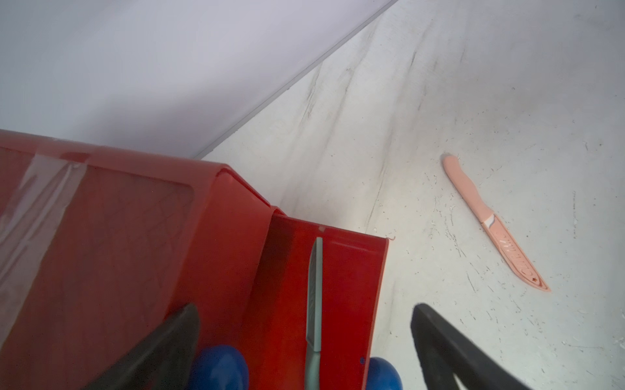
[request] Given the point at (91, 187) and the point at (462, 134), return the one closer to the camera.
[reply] point at (91, 187)
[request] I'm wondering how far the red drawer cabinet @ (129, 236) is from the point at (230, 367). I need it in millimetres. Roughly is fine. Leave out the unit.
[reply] 74
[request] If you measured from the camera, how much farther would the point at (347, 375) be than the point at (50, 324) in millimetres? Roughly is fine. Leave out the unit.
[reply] 38
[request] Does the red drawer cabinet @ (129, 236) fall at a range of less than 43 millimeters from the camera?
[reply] no
